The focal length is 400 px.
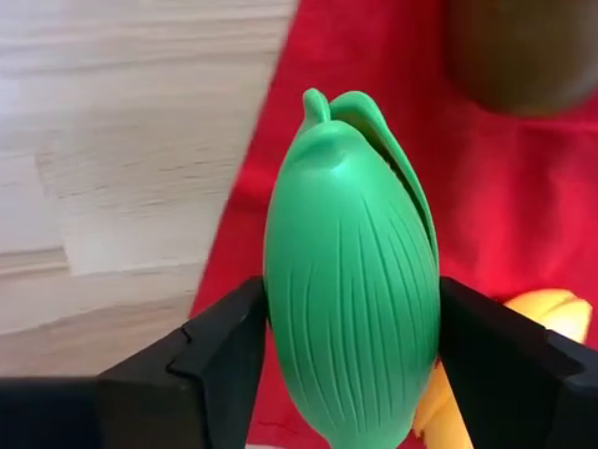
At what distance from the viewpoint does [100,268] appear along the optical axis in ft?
0.468

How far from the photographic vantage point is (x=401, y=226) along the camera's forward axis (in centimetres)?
8.0

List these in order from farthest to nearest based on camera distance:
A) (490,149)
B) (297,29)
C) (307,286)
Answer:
(490,149), (297,29), (307,286)

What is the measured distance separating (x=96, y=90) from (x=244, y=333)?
8.7cm

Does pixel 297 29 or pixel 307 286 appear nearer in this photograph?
pixel 307 286

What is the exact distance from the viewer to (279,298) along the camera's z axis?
0.085 m

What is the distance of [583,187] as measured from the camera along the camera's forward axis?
0.148 meters

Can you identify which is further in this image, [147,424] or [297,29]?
[297,29]

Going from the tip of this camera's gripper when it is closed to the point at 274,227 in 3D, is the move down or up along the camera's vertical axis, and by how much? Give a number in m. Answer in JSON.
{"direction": "up", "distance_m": 0.019}

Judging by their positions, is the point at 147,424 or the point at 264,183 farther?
the point at 264,183

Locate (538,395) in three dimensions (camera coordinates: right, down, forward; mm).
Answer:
(38, 27, 61)

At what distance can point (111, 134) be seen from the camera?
0.413 feet

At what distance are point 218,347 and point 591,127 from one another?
14.6cm

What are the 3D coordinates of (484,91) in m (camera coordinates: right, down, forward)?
(0.050, -0.036, 0.107)

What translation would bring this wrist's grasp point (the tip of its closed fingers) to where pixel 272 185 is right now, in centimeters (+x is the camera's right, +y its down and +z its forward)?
(-2.5, -3.3, 2.9)

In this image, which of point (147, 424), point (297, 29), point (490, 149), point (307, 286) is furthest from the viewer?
point (490, 149)

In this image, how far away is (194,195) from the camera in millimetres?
137

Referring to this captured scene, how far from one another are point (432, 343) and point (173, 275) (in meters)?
0.096

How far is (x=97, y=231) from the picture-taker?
0.137 meters

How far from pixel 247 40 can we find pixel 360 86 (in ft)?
0.122

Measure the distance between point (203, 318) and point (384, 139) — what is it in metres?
0.054

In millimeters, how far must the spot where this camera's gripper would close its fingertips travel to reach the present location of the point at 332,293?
31

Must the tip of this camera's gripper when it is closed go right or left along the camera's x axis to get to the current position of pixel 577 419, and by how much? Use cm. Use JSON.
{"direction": "right", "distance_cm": 2.3}

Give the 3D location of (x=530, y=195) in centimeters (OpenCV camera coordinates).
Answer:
(8.8, -1.1, 14.9)

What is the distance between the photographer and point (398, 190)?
8.4 centimetres

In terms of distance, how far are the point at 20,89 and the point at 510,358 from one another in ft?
0.461

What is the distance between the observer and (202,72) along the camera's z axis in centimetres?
12.3
